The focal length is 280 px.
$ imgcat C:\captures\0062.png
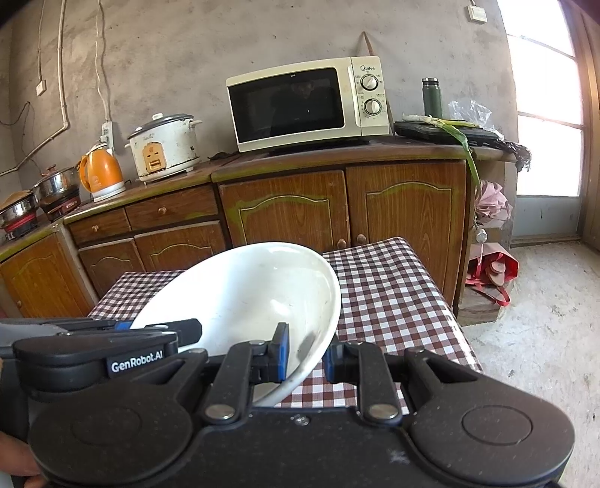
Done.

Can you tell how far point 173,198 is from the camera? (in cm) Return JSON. {"estimate_cm": 83}
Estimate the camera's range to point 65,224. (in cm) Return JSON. {"estimate_cm": 90}
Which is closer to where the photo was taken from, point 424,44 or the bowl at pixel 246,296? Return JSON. {"estimate": "bowl at pixel 246,296"}
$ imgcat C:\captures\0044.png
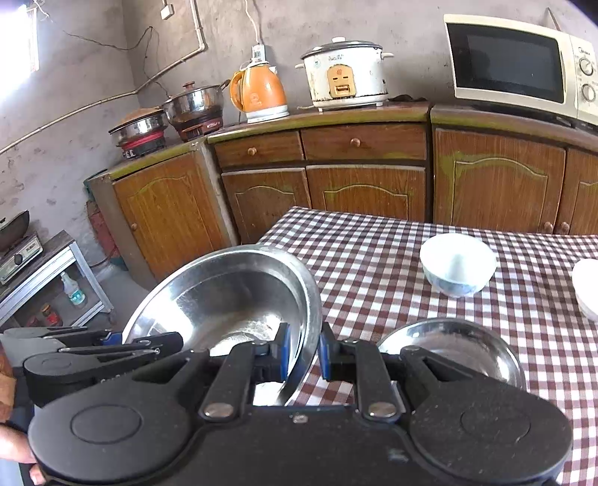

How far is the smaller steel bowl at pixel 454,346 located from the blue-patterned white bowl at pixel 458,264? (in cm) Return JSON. {"estimate_cm": 17}
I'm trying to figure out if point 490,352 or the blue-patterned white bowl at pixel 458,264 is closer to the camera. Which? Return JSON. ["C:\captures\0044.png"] {"estimate": "point 490,352"}
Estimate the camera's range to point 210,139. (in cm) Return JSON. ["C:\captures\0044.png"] {"estimate_cm": 95}
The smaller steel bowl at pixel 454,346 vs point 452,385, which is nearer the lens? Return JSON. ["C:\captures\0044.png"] {"estimate": "point 452,385"}
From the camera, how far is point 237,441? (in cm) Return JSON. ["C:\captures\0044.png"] {"estimate_cm": 5}
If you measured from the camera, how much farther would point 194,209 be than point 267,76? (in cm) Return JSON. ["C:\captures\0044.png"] {"estimate_cm": 21}
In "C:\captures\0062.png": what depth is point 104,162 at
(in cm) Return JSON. {"estimate_cm": 92}
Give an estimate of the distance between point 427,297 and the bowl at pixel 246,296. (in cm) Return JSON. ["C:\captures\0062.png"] {"estimate_cm": 44}
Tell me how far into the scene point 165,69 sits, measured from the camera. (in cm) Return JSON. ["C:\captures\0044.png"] {"estimate_cm": 137}
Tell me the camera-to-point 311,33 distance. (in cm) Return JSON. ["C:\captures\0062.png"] {"estimate_cm": 91}
